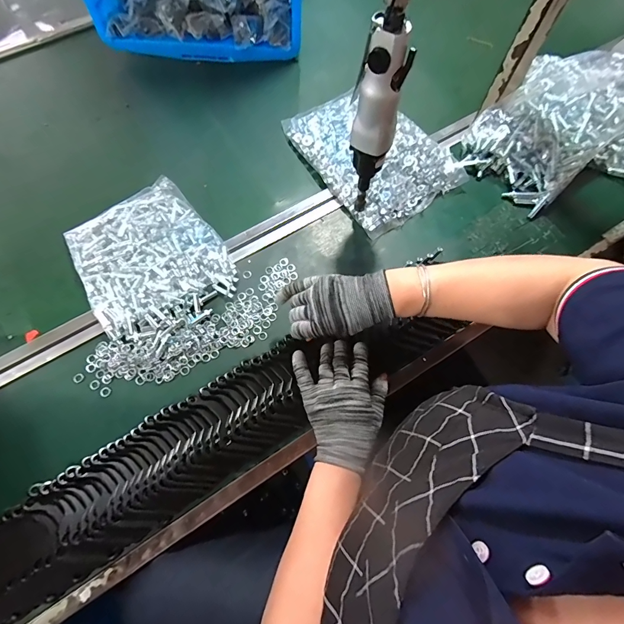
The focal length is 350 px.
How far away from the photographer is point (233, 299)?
520 millimetres

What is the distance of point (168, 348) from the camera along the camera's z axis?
485 mm

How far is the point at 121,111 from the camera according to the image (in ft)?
2.154

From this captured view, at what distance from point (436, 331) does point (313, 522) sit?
0.289 metres

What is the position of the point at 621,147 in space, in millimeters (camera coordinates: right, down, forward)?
(514, -274, 588)

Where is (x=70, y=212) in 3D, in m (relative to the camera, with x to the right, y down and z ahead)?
(-0.385, -0.158, 0.565)

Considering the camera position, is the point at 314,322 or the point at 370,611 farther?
the point at 314,322

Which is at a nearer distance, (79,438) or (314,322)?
(314,322)

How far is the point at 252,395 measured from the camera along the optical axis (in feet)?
1.490

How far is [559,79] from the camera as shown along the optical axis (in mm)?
591

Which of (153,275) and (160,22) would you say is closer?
(153,275)

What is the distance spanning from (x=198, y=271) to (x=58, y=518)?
1.104 feet

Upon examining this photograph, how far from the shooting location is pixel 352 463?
0.413 meters

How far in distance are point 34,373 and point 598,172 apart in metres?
0.943

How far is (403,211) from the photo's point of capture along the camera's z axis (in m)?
0.569

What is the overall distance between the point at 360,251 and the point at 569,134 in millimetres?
381

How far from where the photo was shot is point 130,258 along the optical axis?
51.3 centimetres

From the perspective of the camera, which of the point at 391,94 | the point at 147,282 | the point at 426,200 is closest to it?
the point at 391,94

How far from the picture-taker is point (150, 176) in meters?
0.590

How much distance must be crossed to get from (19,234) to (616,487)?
0.765m

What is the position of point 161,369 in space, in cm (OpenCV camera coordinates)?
(-20.6, 7.8, 48.3)

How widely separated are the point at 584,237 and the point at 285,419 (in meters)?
0.552

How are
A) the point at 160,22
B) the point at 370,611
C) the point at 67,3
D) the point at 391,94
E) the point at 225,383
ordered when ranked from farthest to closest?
the point at 67,3 → the point at 160,22 → the point at 225,383 → the point at 391,94 → the point at 370,611
